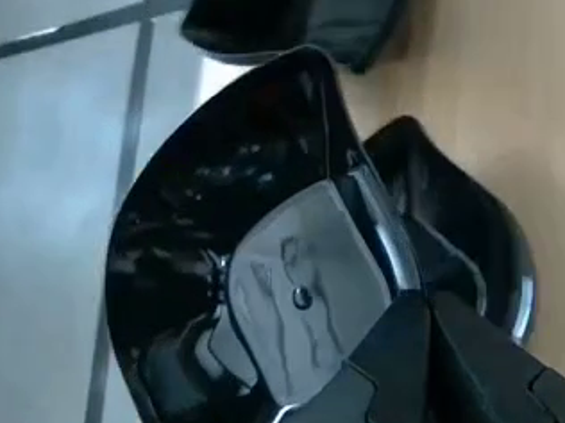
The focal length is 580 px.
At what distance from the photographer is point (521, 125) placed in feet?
1.046

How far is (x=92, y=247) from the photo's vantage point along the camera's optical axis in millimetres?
1932

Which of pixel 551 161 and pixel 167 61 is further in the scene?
pixel 167 61

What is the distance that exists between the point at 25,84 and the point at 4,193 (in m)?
0.419

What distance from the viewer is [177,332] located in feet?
0.455

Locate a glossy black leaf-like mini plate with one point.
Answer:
(245, 236)

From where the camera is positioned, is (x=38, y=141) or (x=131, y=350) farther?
(x=38, y=141)

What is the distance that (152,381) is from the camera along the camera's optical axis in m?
0.137

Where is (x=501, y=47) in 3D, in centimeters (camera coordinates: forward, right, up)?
(33.6, 13.2, 10.0)

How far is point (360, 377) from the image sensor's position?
0.070 m

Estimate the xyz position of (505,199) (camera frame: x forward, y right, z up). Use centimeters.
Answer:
(31.6, 12.7, 0.7)

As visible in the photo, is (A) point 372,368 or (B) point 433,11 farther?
(B) point 433,11

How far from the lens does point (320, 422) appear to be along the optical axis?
0.197ft

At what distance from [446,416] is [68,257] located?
6.660 ft

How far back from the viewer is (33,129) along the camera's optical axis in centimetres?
226.1

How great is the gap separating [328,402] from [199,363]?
0.074 metres

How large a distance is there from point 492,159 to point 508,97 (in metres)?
0.039

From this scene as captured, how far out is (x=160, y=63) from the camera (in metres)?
1.926
